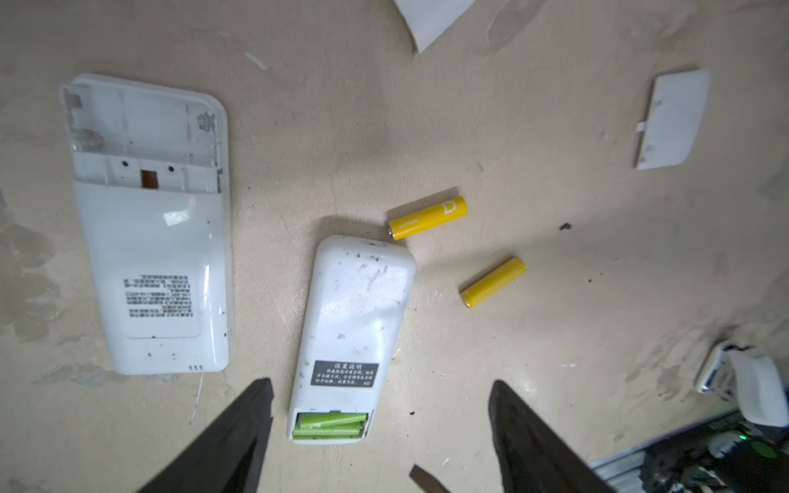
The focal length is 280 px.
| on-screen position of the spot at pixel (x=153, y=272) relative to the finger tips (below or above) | above |
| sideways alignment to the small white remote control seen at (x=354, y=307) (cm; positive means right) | -1.1 |
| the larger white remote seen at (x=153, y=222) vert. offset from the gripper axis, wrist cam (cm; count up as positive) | 4.2 |
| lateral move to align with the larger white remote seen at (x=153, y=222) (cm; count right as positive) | -9.2 |
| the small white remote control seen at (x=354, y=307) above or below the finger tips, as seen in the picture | above |
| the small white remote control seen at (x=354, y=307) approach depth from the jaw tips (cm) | 5.4 |
